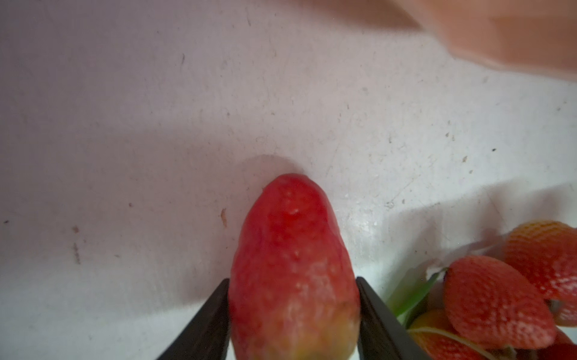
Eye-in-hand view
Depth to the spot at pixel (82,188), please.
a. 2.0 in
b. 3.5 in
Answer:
b. 3.5 in
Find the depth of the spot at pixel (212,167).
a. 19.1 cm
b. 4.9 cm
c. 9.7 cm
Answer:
c. 9.7 cm
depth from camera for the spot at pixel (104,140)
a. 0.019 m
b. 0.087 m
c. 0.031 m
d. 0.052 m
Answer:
b. 0.087 m
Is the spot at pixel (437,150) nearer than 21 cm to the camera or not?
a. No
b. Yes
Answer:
b. Yes
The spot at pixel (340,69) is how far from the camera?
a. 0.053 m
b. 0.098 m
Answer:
b. 0.098 m
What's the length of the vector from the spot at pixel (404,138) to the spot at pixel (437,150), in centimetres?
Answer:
2.3 cm
